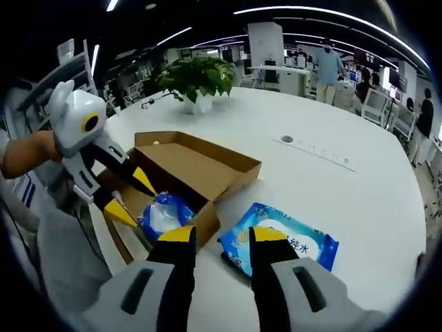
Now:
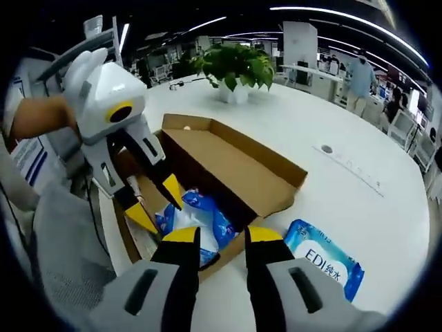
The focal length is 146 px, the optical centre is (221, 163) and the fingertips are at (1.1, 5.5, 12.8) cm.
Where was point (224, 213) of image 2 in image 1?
[189, 207]
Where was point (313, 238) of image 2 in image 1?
[273, 217]
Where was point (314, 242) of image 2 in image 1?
[274, 220]
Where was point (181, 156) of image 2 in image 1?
[152, 167]
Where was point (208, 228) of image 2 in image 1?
[176, 220]
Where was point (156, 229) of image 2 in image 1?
[136, 224]
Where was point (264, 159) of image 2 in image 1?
[221, 157]
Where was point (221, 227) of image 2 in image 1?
[187, 217]
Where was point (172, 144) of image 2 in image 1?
[143, 158]
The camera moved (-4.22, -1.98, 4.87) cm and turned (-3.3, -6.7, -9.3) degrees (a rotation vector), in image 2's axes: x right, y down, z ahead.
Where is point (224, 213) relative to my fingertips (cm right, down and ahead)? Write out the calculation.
In image 1: (189, 207)
Lens distortion: too large to triangulate
Depth by eye: about 20.4 cm
Right of the camera: about 0.4 cm
Down from the camera: about 7.3 cm
From the fingertips = (right, down, depth) - fingertips = (0.4, 7.3, 20.4) - (1.1, 5.5, 12.8) = (-0.7, 1.8, 7.6) cm
Between the fingers? no
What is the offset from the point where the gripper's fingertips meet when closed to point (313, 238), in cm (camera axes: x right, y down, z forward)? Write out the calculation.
In image 1: (273, 217)
Lens distortion: too large to triangulate
Depth by eye: about 16.2 cm
Right of the camera: about 13.5 cm
Down from the camera: about 11.0 cm
From the fingertips = (right, down, depth) - fingertips = (13.5, 11.0, 16.2) - (1.1, 5.5, 12.8) = (12.4, 5.5, 3.4) cm
Between the fingers? no
